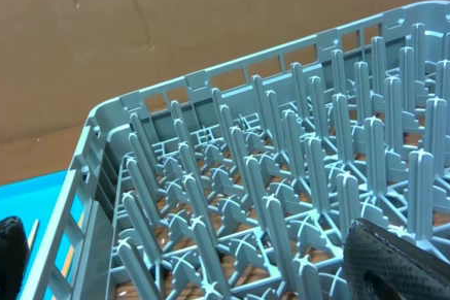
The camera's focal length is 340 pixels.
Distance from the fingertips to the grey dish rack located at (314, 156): 22.9 centimetres.
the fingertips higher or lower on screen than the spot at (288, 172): Lower.
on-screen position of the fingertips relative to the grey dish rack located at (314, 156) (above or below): Below.
